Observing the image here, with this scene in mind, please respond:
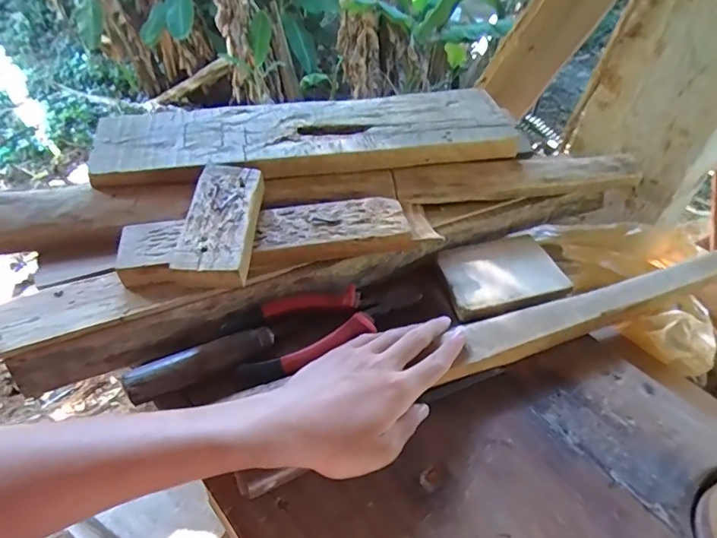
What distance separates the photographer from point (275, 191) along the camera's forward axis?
1.638 feet

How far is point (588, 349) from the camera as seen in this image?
0.462m

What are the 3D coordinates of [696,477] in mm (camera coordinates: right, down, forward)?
(261, 161, 372)

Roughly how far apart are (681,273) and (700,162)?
0.596 ft

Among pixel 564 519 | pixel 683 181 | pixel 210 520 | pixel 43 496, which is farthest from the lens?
pixel 210 520

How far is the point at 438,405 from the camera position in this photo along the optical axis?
0.406 m

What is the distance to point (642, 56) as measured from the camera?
54.3 cm

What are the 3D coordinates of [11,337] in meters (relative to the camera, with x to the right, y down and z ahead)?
(-0.292, 0.058, 0.406)

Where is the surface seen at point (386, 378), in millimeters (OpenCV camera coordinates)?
(21, 82, 361)

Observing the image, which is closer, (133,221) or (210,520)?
(133,221)

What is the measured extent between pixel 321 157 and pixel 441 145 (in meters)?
0.131

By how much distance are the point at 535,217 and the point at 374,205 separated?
0.195 meters

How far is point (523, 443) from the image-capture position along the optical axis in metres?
0.386

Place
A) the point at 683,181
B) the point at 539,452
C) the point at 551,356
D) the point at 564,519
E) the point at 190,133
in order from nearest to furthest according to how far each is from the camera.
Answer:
the point at 564,519 < the point at 539,452 < the point at 551,356 < the point at 190,133 < the point at 683,181

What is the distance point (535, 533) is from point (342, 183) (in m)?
0.362

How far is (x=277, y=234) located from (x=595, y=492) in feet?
1.107

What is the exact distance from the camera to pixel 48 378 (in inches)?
16.06

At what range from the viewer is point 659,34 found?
52.2 cm

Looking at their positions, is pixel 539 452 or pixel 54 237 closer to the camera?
pixel 539 452

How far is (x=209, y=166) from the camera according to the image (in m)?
0.483

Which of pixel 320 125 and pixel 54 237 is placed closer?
pixel 54 237

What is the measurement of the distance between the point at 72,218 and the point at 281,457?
0.322 metres

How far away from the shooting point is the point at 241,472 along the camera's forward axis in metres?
0.343
